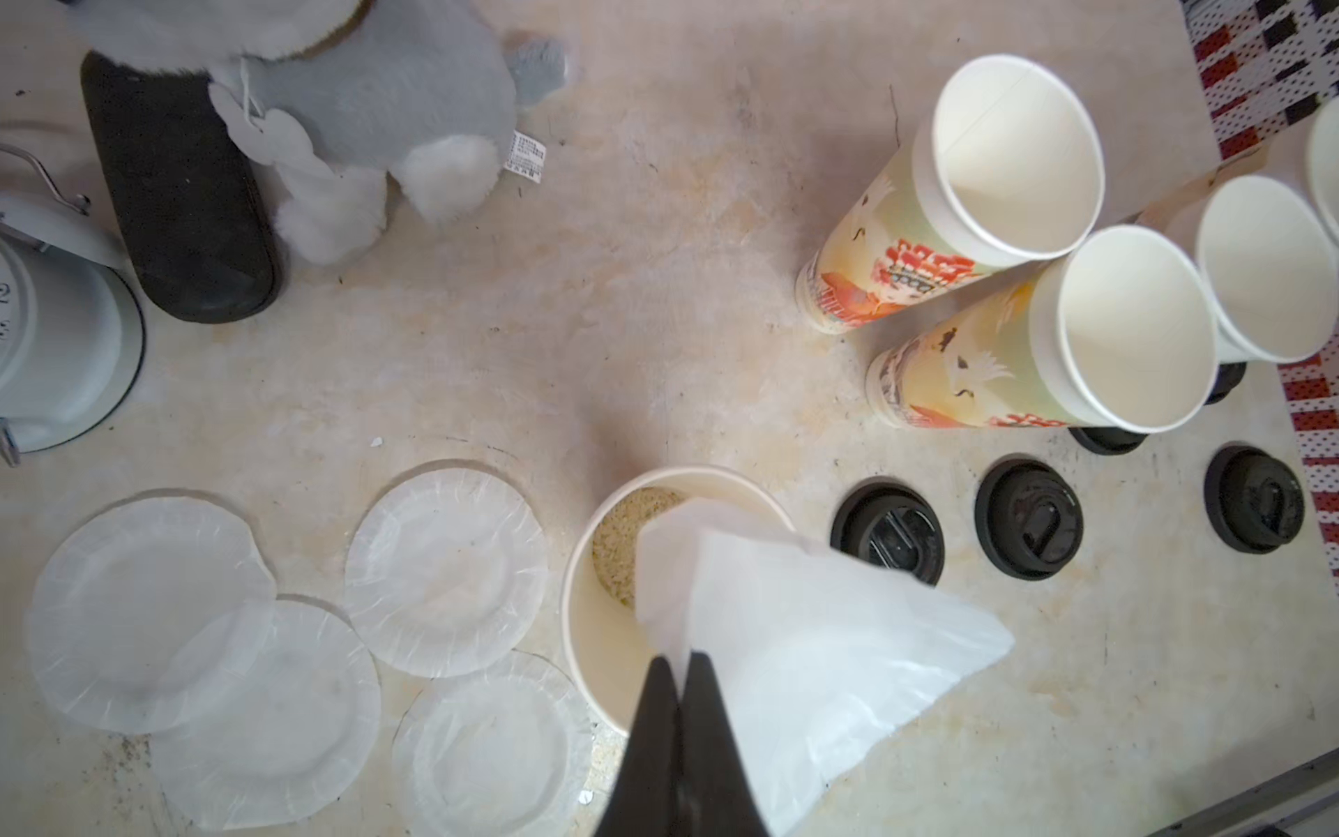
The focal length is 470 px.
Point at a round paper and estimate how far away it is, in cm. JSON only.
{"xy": [448, 553], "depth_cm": 30.1}
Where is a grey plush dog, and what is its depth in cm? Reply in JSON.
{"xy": [356, 91], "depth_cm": 22.2}
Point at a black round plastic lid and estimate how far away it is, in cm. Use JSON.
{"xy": [1234, 498], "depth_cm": 40.9}
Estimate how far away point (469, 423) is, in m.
0.312
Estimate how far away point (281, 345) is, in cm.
29.6
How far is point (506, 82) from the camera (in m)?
0.289
